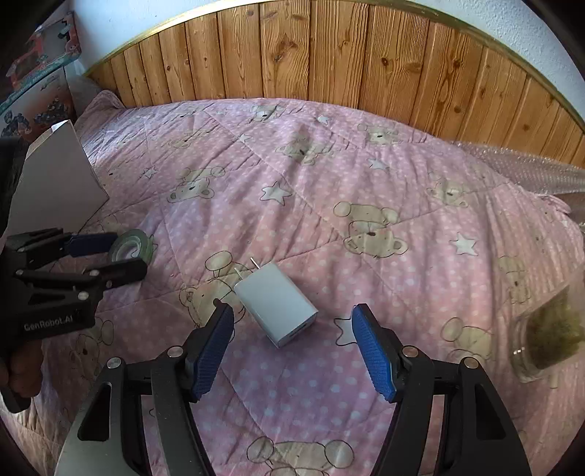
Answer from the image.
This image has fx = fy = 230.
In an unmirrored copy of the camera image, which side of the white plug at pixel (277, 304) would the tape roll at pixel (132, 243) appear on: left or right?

Left

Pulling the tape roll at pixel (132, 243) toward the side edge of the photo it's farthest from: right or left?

Right

